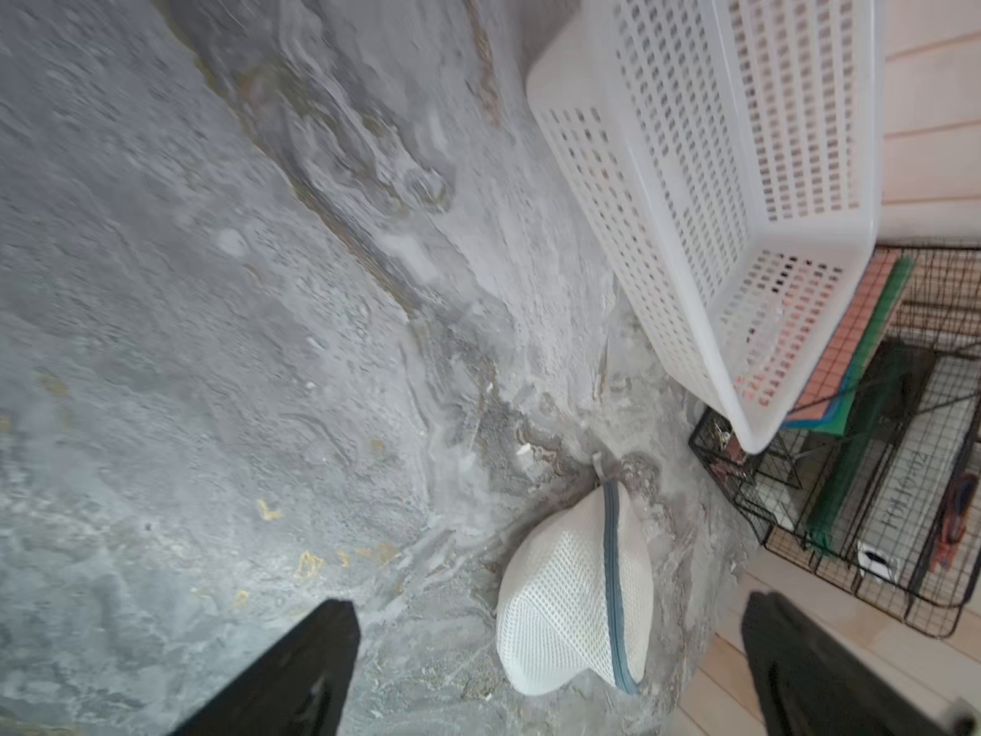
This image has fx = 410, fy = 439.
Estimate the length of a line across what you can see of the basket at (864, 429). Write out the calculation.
Real span ≈ 49.7 cm
Opposite edges: (810, 570), (938, 241)
Span in pixels = √((938 - 810)² + (570 - 241)²) = 353 px
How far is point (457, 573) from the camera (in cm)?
30.9
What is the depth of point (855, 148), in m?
0.347
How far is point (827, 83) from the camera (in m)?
0.318
